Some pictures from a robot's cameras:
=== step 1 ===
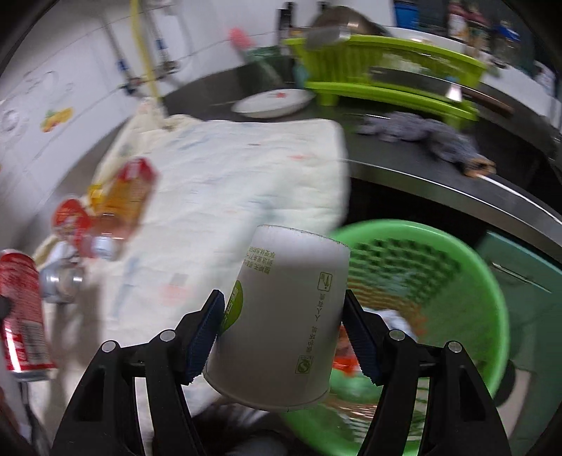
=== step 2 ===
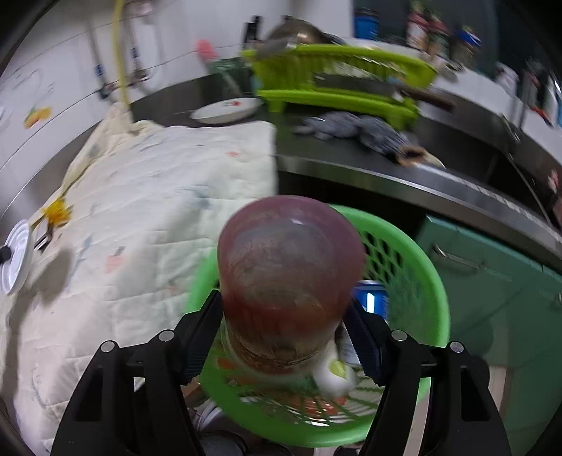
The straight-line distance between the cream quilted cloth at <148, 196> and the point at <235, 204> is 13.5 cm.
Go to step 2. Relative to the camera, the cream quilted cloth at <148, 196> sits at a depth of 26.3 cm.
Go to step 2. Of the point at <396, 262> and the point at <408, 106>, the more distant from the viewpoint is the point at <408, 106>.
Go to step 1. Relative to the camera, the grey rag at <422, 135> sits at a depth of 26.3 cm.
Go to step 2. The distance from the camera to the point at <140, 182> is 29.5 cm.
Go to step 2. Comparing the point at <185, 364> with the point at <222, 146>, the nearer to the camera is the point at <185, 364>.
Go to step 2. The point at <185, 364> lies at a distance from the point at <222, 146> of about 34.0 cm.
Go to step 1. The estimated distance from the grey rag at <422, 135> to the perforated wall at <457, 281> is 22.8 cm.
